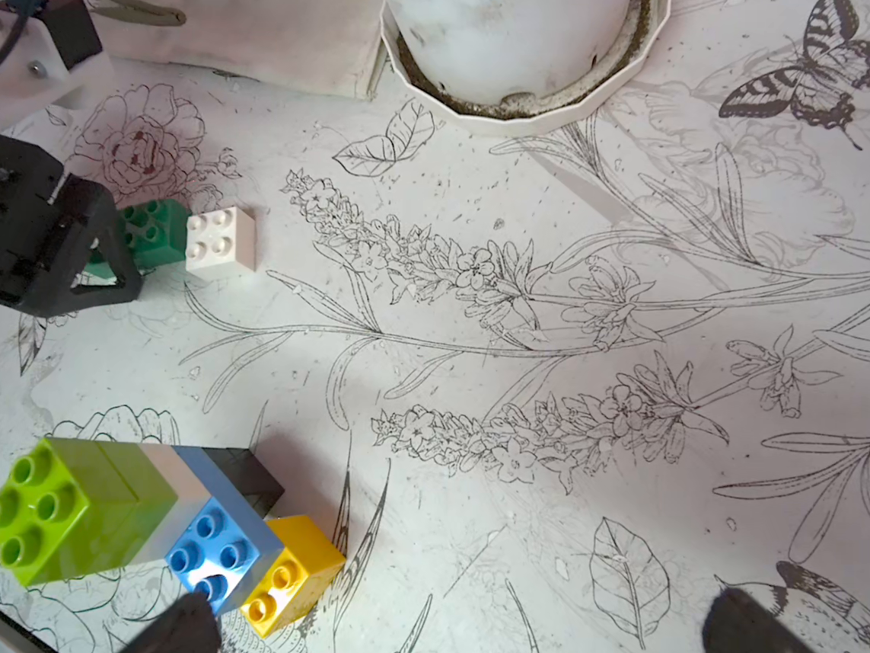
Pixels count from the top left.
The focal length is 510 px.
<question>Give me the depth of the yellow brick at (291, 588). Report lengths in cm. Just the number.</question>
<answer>22.0</answer>
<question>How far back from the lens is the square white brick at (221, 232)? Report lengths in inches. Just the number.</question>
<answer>11.6</answer>
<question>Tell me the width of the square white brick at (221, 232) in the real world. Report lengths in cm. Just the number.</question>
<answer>3.8</answer>
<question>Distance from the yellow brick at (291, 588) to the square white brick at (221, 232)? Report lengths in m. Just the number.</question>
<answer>0.184</answer>
